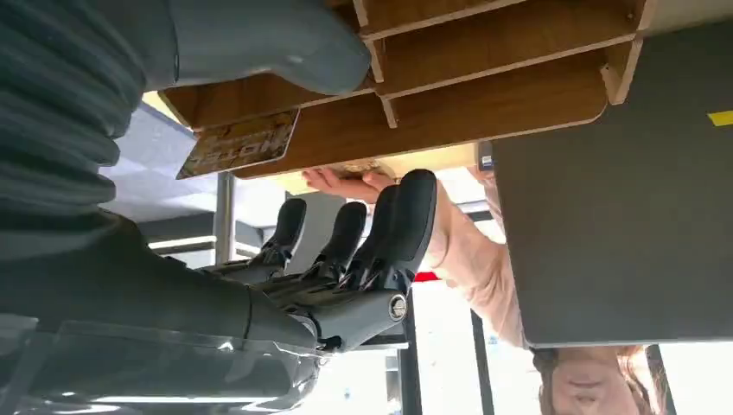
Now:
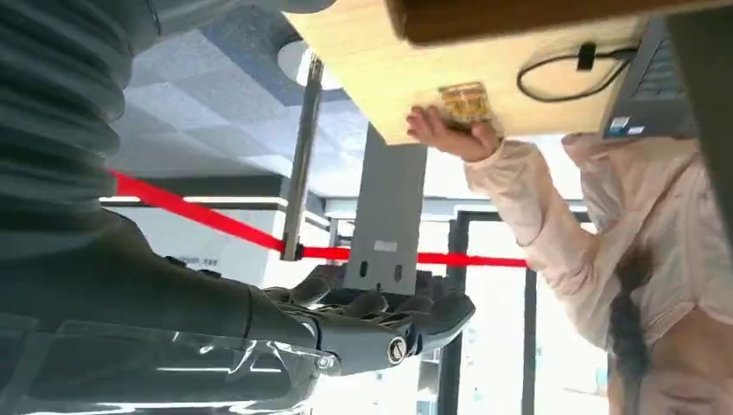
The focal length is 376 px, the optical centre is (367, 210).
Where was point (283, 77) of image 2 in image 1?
hidden
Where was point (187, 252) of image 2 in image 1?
hidden
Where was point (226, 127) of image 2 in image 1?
[143, 172]
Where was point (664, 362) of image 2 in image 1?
[569, 353]
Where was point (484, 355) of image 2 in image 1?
[440, 357]
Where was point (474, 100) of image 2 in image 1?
hidden
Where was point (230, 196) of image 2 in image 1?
[159, 241]
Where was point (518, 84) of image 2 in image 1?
hidden
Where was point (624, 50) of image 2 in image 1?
hidden
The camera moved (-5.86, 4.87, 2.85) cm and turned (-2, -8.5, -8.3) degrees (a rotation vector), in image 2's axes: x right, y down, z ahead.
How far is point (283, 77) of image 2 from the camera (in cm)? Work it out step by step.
In image 1: hidden, so can't triangulate
Depth by eye ≈ 172.7 cm
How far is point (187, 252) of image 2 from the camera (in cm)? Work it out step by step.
In image 1: hidden, so can't triangulate
Depth by eye ≈ 294.5 cm
